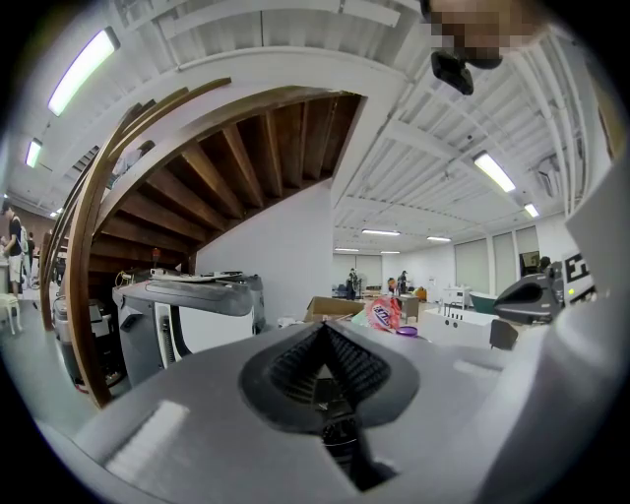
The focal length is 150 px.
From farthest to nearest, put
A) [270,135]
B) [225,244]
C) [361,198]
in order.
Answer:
[361,198], [225,244], [270,135]

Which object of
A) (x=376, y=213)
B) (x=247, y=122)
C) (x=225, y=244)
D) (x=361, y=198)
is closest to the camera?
(x=247, y=122)

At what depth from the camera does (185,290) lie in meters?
0.471

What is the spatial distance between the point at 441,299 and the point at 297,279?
18.536ft

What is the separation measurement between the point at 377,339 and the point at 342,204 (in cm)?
282.1

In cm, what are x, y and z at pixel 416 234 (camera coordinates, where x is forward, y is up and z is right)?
(437.2, 50.4, 329.3)

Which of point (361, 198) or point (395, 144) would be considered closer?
point (395, 144)

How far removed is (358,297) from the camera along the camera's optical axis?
5.646 meters

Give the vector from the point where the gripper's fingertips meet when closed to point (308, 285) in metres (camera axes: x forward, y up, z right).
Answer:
(1.649, -0.384, -0.116)

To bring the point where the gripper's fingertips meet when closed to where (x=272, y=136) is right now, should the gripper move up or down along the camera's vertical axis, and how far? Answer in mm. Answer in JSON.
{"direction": "up", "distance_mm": 877}

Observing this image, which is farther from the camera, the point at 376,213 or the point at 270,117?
the point at 376,213

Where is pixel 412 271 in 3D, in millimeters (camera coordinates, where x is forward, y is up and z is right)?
(5506, -885, 3956)

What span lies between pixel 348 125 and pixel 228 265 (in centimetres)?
200.4

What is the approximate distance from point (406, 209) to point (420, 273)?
3726 mm

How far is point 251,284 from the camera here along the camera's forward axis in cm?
123.4

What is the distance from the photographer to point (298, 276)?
1.749 metres

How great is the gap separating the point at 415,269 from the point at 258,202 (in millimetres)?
6210

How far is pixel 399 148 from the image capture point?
4.644 ft

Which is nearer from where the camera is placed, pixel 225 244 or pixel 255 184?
pixel 255 184

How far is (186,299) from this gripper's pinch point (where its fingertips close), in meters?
0.626

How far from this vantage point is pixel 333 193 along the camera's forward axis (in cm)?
214.6

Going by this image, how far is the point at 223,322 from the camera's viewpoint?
1.631 ft

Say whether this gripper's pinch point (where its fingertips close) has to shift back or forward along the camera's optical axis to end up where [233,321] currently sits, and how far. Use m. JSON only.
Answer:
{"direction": "forward", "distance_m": 0.418}

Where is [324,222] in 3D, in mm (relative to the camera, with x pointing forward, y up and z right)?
(1902, 351, 89)

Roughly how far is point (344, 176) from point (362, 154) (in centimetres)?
42.7

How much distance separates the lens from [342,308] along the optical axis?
1.350 metres

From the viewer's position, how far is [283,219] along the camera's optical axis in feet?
5.882
